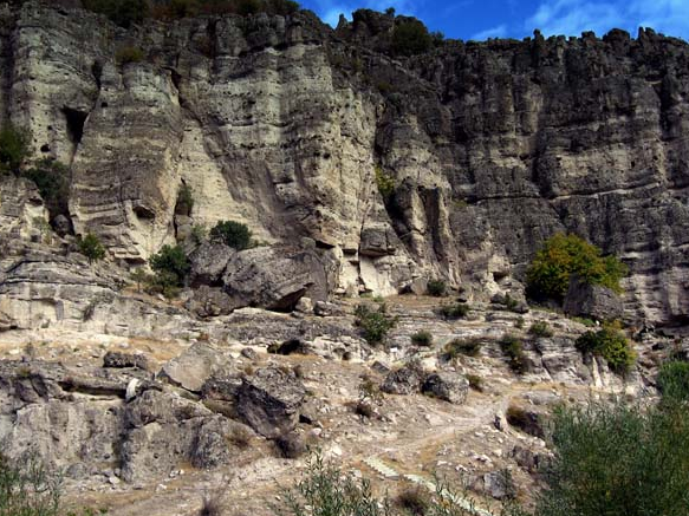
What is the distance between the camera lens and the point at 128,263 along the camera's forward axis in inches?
1317

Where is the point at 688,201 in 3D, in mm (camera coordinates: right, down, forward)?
(17063, -2819, 42603)

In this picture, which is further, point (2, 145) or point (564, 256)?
point (564, 256)

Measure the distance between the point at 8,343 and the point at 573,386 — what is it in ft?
62.9

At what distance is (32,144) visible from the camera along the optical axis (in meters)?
35.0

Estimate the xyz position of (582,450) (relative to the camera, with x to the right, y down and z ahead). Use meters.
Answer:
(4.46, 3.62, 16.01)

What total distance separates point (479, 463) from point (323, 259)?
16158mm

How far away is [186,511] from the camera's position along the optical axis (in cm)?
1878

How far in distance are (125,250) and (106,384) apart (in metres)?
11.0

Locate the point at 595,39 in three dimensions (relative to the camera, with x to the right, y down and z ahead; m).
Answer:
(14.76, -12.91, 50.35)

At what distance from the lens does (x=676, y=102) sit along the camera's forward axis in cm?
4542

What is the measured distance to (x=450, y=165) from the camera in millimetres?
46940

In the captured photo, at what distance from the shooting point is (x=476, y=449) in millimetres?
22759

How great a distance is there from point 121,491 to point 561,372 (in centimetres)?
1711

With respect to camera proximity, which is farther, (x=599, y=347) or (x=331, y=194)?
(x=331, y=194)

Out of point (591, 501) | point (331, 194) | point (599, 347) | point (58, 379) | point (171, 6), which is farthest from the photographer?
point (171, 6)

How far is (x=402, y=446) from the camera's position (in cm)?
2263

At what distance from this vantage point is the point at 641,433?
16658 mm

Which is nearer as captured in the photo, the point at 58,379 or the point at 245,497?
the point at 245,497

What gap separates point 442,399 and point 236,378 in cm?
656

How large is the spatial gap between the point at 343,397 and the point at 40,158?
715 inches

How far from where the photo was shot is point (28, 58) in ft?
119

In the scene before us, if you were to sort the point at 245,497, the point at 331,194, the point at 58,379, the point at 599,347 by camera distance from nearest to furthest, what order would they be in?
the point at 245,497
the point at 58,379
the point at 599,347
the point at 331,194
